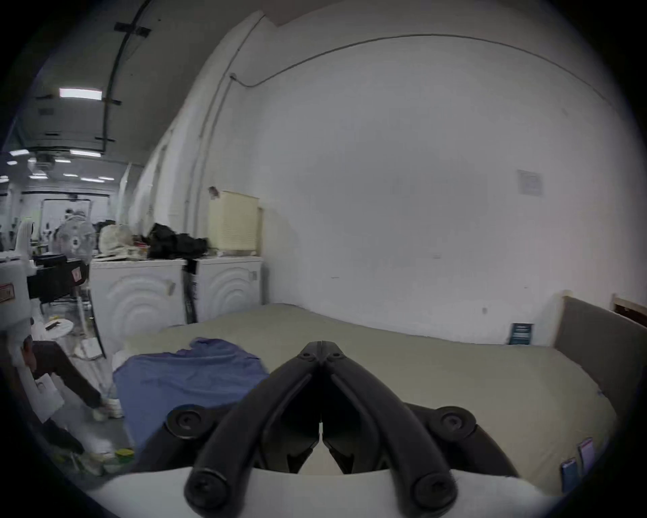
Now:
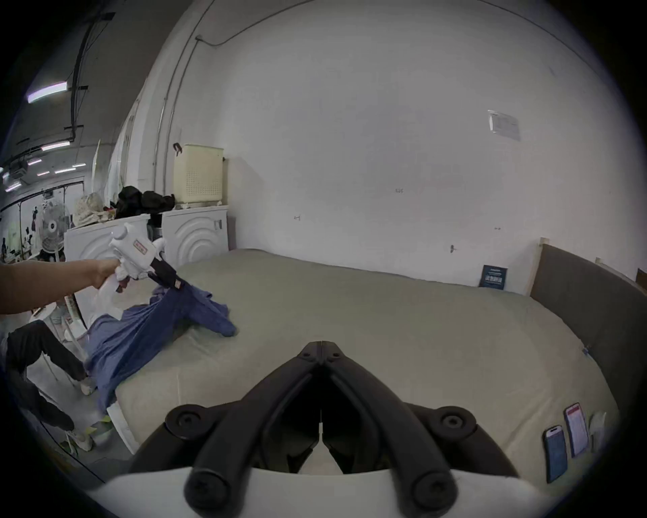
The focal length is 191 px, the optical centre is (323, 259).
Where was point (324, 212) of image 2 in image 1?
[362, 274]
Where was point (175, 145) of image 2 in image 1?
[211, 188]
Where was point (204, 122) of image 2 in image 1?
[238, 166]
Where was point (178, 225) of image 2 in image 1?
[213, 274]
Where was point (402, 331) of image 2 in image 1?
[446, 398]
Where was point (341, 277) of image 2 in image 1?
[381, 343]
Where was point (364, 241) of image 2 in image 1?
[401, 305]
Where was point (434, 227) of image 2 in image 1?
[468, 291]
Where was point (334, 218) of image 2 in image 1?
[373, 281]
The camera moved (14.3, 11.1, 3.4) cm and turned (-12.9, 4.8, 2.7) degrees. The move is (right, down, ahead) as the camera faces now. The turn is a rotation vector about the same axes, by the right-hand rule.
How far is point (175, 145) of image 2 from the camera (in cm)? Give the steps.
Match in image 1: (211, 188)
Lens distortion: too large to triangulate
Estimated depth: about 101.5 cm
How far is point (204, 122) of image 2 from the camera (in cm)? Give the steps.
Match in image 1: (238, 166)
Lens distortion: too large to triangulate
Estimated depth: about 143.3 cm
